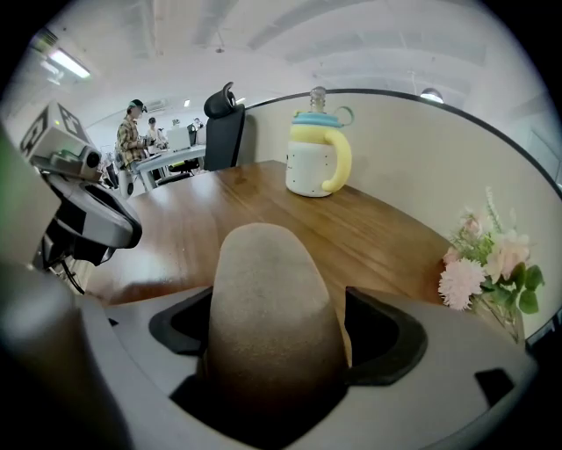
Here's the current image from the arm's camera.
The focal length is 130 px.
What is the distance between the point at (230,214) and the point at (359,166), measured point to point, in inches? ~13.4 inches
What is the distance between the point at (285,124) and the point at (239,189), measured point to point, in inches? ~14.2 inches
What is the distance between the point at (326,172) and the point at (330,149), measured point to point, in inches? ~1.7 inches
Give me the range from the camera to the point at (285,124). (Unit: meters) ~0.452 meters
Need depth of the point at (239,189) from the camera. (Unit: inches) ~12.2 inches
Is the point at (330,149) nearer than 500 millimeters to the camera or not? yes
